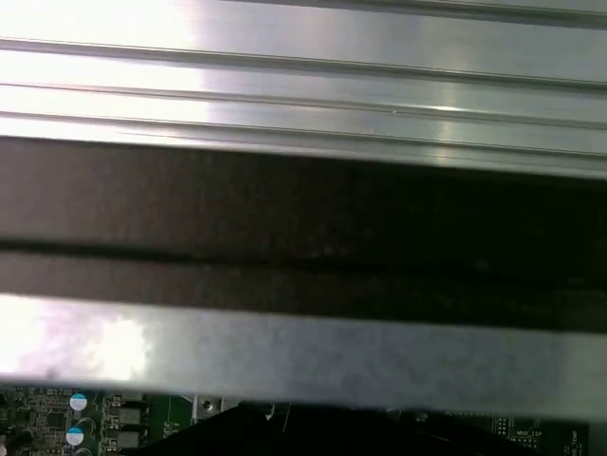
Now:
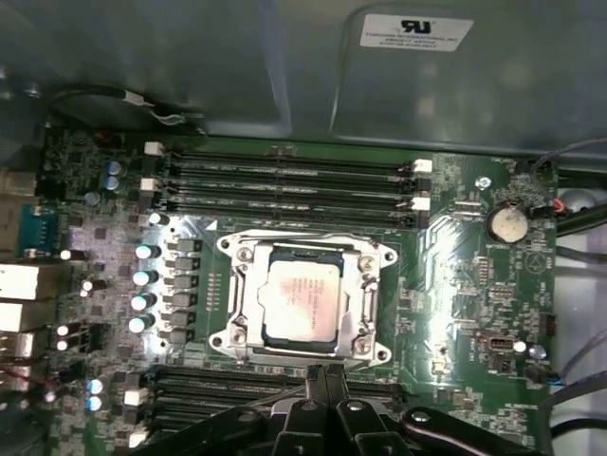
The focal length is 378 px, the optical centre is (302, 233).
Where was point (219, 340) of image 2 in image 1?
out of view
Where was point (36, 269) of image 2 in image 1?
out of view
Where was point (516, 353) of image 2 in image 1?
out of view
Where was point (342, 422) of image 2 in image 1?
on the gripper
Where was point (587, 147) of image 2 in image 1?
out of view
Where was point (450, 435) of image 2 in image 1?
on the gripper
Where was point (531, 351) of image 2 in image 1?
out of view
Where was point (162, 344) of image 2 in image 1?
out of view
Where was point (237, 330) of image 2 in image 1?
out of view
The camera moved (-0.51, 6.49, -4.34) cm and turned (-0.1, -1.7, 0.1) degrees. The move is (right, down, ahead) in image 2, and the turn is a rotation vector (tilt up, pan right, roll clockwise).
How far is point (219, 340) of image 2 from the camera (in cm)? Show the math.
Same point in image 1: out of view, so can't triangulate
Estimated depth ≈ 21.5 cm
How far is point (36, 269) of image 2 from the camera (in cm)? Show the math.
Same point in image 1: out of view, so can't triangulate
Estimated depth ≈ 19.3 cm
